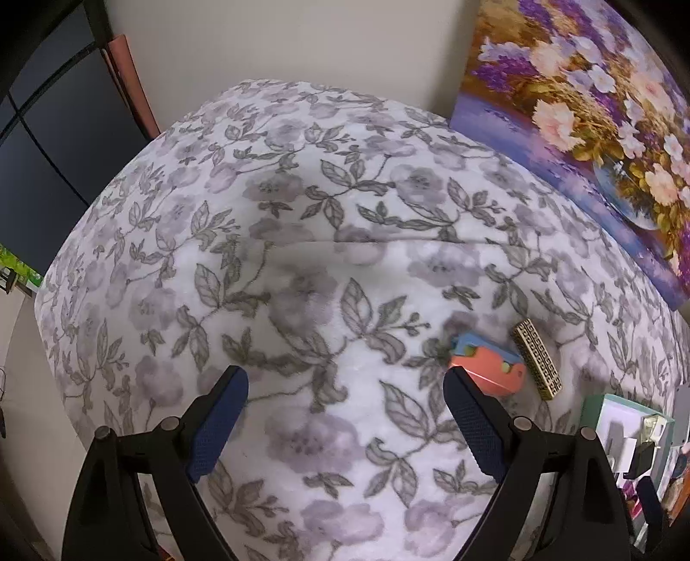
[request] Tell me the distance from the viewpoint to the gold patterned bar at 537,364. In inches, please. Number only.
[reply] 7.1
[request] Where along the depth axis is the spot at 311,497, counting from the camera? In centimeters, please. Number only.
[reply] 16.1
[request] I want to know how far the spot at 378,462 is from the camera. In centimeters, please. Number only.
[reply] 17.2
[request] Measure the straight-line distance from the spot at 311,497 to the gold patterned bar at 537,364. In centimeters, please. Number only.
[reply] 21.7
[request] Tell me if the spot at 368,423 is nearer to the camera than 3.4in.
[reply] Nope.
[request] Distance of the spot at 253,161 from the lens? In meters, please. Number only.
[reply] 0.299
